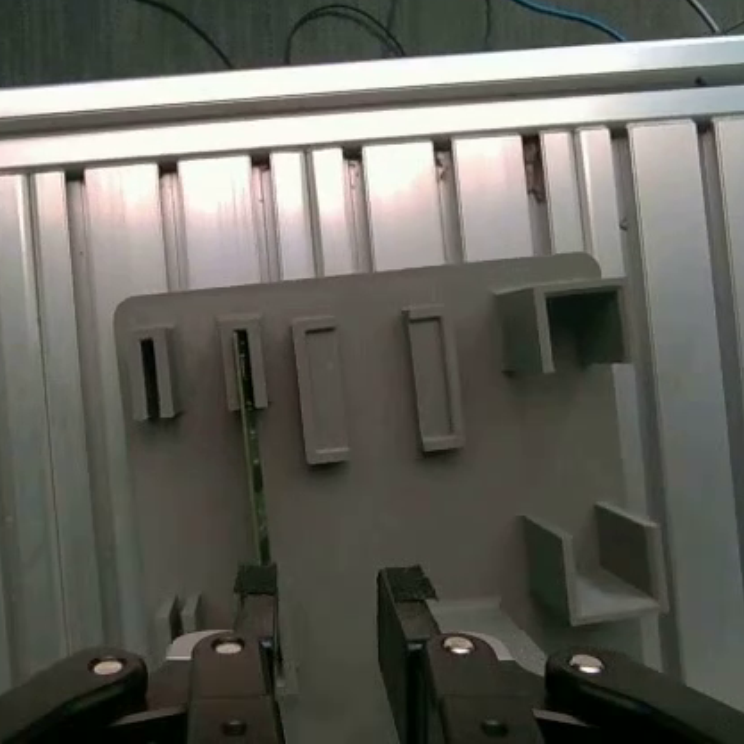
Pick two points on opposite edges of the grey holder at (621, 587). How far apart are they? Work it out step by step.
Physical span ≈ 5.0 cm
Opposite edges: (528, 573), (661, 554)
Span in the image = √((661 - 528)² + (573 - 554)²) = 134 px
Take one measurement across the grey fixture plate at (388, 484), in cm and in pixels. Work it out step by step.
Physical span ≈ 20.4 cm
Opposite edges: (138, 531), (621, 481)
Span in the image = √((621 - 138)² + (531 - 481)²) = 486 px
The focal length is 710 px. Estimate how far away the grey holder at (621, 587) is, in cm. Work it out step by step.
Depth = focal length · physical span / span in the image = 710 · 5.0 / 134 = 26.5 cm
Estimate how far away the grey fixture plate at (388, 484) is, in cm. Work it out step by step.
Depth = focal length · physical span / span in the image = 710 · 20.4 / 486 = 29.8 cm
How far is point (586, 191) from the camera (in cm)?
31.1
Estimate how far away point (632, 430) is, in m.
0.31
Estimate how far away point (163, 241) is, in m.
0.30
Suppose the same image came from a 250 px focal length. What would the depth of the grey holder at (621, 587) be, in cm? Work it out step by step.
Depth = focal length · physical span / span in the image = 250 · 5.0 / 134 = 9.3 cm
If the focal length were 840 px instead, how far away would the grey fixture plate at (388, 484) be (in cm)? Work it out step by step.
Depth = focal length · physical span / span in the image = 840 · 20.4 / 486 = 35.3 cm
